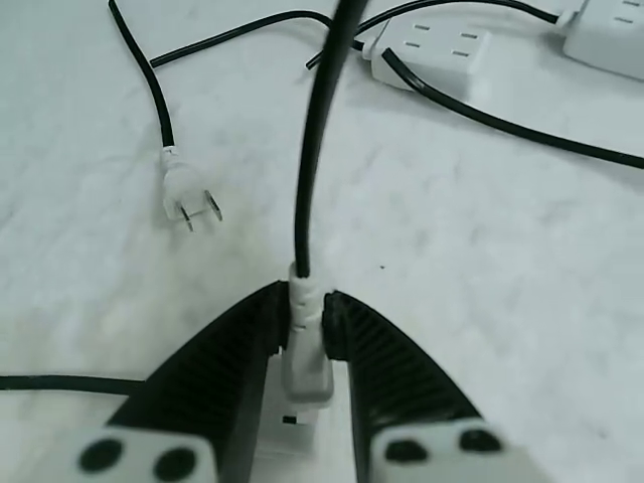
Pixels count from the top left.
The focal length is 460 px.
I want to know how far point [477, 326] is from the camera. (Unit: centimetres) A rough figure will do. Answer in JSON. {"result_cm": 17}
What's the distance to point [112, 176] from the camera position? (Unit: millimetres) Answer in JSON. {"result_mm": 235}
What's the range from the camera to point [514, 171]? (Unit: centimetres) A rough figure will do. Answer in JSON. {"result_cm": 19}
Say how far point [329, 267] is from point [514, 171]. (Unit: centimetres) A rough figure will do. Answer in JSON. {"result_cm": 9}
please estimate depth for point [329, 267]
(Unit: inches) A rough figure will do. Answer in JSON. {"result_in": 7}
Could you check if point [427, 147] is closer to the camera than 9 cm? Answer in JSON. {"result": false}
